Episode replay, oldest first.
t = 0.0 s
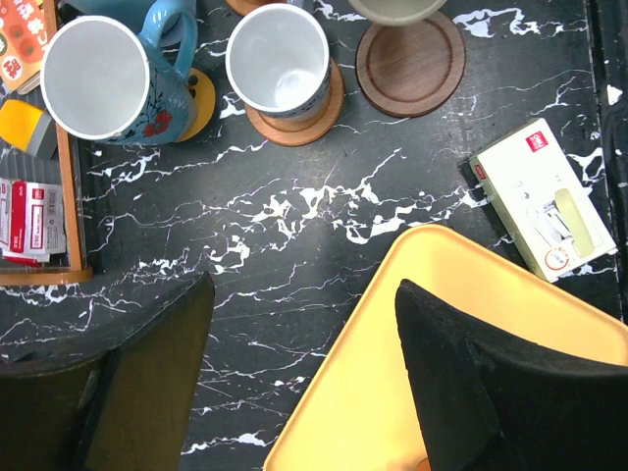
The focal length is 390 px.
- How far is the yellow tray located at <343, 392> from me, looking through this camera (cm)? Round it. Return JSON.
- {"result_cm": 36}
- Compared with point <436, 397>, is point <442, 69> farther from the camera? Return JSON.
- {"result": true}
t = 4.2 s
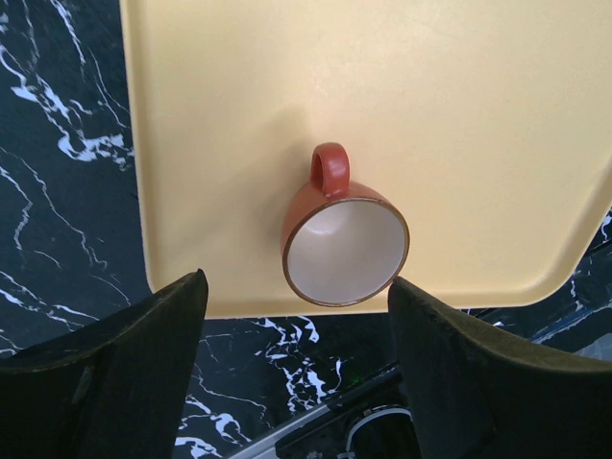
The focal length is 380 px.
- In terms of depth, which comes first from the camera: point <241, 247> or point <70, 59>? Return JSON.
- {"result": "point <70, 59>"}
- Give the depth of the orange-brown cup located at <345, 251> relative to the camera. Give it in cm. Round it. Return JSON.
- {"result_cm": 21}
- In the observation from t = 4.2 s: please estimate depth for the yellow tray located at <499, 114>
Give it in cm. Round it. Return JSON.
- {"result_cm": 22}
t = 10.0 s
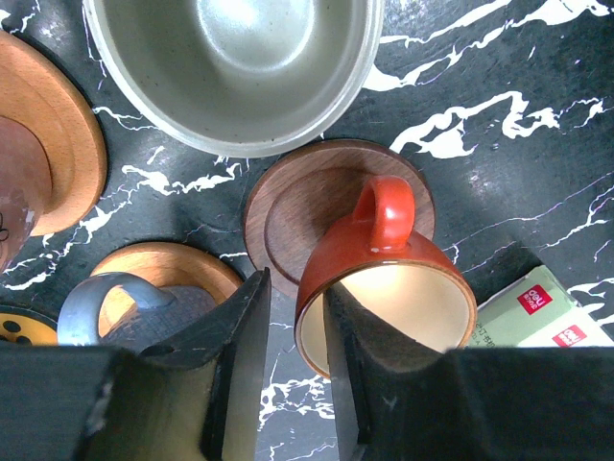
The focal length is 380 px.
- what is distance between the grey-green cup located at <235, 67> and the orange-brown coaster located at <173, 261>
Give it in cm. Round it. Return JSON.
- {"result_cm": 10}
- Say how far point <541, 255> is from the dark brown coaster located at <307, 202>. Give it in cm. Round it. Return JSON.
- {"result_cm": 13}
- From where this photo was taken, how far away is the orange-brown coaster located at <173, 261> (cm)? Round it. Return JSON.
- {"result_cm": 18}
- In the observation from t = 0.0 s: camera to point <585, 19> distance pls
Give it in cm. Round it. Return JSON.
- {"result_cm": 30}
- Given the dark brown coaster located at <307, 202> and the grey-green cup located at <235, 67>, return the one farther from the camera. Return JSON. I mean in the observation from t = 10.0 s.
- {"result": "dark brown coaster"}
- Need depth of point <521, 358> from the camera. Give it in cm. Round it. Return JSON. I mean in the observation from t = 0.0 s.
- {"result_cm": 7}
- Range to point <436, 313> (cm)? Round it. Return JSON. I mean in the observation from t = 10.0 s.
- {"result_cm": 14}
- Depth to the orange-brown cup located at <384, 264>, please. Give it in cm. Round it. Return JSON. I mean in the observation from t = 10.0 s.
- {"result_cm": 11}
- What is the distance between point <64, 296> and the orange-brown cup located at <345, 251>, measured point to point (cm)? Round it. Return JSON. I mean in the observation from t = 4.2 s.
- {"result_cm": 18}
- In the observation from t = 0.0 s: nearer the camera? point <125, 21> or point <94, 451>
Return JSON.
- {"result": "point <94, 451>"}
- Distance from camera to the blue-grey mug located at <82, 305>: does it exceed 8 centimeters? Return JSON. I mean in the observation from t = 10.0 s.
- {"result": true}
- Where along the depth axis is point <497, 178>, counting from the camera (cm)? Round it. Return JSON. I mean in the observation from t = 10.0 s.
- {"result_cm": 17}
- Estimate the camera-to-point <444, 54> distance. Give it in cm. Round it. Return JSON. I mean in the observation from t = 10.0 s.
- {"result_cm": 14}
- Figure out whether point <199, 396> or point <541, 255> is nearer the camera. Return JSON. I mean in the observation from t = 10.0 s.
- {"result": "point <199, 396>"}
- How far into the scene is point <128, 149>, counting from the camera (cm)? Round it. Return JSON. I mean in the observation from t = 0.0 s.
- {"result_cm": 37}
